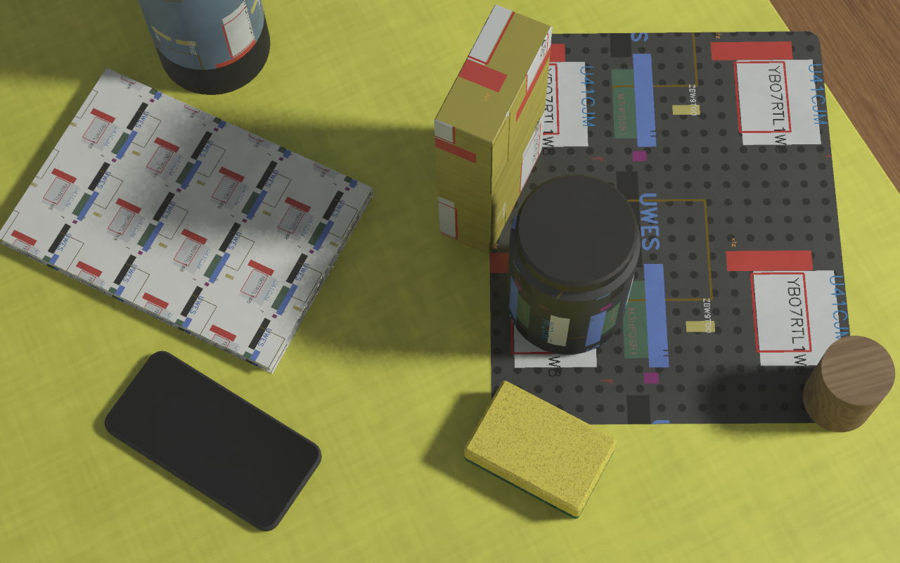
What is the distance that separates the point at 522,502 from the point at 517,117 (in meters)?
0.270

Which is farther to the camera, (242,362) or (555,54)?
(555,54)

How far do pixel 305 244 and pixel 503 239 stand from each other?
148 mm

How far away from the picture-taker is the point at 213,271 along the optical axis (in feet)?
3.786

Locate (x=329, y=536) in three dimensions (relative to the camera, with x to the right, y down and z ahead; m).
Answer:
(-0.084, 0.178, 1.093)

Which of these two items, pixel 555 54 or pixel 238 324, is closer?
pixel 238 324

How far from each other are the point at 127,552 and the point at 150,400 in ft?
0.356

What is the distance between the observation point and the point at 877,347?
1.069 m

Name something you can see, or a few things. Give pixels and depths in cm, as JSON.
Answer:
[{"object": "book", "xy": [188, 219], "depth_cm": 117.0}, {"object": "jar", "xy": [571, 264], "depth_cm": 102.1}]

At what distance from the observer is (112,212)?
3.848ft

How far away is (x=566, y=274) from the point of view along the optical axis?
3.341 ft

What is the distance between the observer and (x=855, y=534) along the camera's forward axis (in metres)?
1.088

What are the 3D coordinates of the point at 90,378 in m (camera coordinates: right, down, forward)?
(-0.261, 0.071, 1.138)

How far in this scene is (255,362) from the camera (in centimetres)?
113.6

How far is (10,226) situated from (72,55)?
15.7 centimetres

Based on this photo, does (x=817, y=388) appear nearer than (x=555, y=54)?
Yes

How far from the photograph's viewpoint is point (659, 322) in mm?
1147

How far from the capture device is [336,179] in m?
1.180
